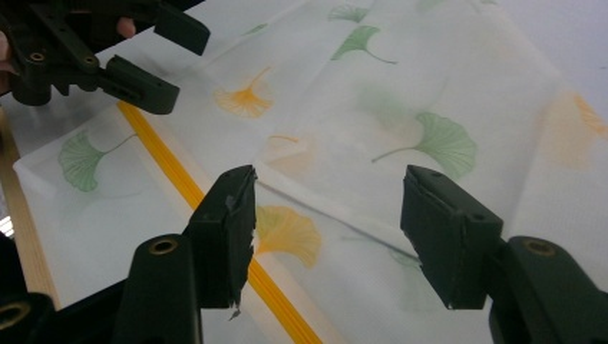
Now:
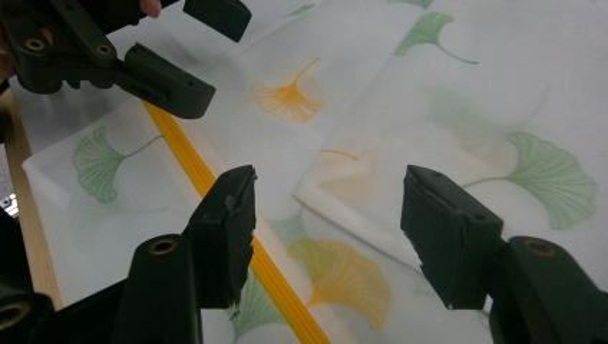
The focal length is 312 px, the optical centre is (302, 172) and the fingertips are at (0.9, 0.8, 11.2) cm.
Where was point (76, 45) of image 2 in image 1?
[67, 57]
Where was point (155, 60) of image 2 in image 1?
[130, 68]
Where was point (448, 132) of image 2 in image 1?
[371, 117]
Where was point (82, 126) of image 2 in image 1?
[67, 132]
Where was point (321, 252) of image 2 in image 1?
[267, 215]
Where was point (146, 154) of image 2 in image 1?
[123, 149]
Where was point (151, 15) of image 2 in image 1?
[127, 37]
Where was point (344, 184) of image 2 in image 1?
[286, 161]
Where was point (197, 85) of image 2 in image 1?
[164, 86]
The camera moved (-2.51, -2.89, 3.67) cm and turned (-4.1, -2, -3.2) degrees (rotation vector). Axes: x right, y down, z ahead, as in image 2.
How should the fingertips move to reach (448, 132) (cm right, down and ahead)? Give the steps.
Match in image 1: (371, 117)
Lens distortion: small
With the camera's turn undone = (371, 117) rotated by (4.1, 2, 3.2) degrees = (387, 97)
Parallax in x = 387 - 448 = -61 px
Pixels from centre = 387 - 302 = 85 px
Depth = (focal length * move right - pixels from centre * move ahead) / parallax = (312 * (-2.51) - 85 * 3.67) / (-61) = (-783.12 - 311.95) / (-61) = -1095.07 / (-61) = 18.0 cm
Right of the camera = (x - centre x) * depth / focal length = (448 - 302) * 18.0 / 312 = 8.4 cm
Down from the camera = (y - centre y) * depth / focal length = (132 - 172) * 18.0 / 312 = -2.3 cm
Offset = (right, down, depth) - fingertips = (8.4, -2.3, 18.0) - (0.9, 0.8, 11.2) = (7.5, -3.1, 6.8) cm
Between the fingers? no
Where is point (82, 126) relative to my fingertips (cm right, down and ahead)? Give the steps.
Match in image 1: (67, 132)
Lens distortion: small
With the camera's turn undone = (67, 132) rotated by (4.1, 2, 3.2) degrees = (84, 98)
Parallax in y = 98 - 126 = -28 px
Pixels from centre = 98 - 172 = -74 px
Depth = (focal length * move down - pixels from centre * move ahead) / parallax = (312 * (-2.89) - (-74) * 3.67) / (-28) = (-901.68 - (-271.58)) / (-28) = -630.1 / (-28) = 22.5 cm
Right of the camera ≈ -16.0 cm
Down from the camera ≈ -3.4 cm
Offset = (right, down, depth) - fingertips = (-16.0, -3.4, 22.5) - (0.9, 0.8, 11.2) = (-16.9, -4.2, 11.3) cm
Between the fingers? no
